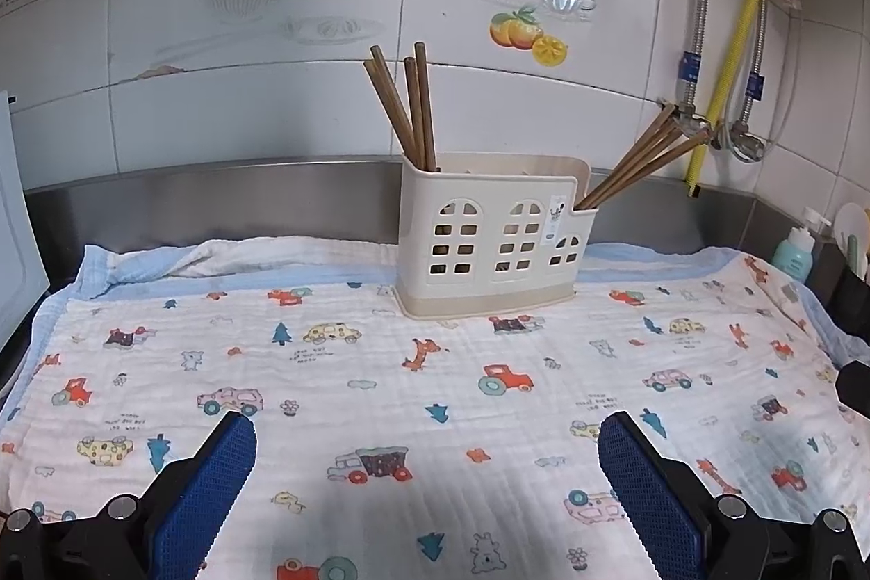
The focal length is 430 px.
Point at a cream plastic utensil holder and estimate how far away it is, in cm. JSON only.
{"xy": [493, 235], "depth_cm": 36.9}
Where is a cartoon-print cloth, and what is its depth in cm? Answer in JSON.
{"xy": [427, 568], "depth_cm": 20.5}
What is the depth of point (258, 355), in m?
0.337
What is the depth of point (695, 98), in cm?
49.0
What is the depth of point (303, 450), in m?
0.265
